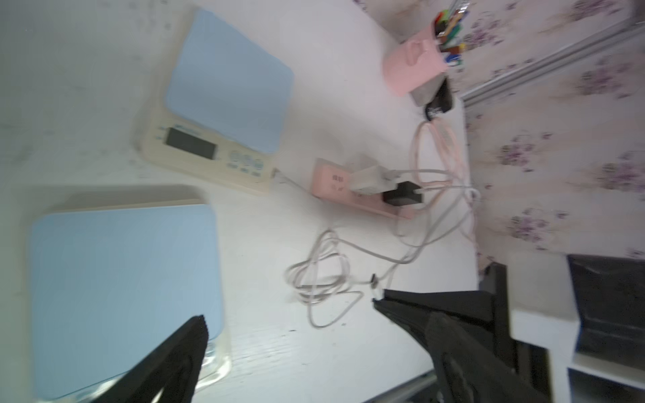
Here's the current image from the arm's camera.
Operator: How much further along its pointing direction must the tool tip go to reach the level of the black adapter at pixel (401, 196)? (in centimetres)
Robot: 26.9 centimetres
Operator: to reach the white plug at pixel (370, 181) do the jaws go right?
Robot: yes
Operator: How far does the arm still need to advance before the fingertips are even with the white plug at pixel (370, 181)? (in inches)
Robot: 9.1 inches
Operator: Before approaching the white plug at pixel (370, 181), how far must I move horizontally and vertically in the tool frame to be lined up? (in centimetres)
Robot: 7.3 centimetres right; 3.5 centimetres down
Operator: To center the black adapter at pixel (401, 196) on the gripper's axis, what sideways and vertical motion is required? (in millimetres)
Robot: 136 millimetres right; 76 millimetres down
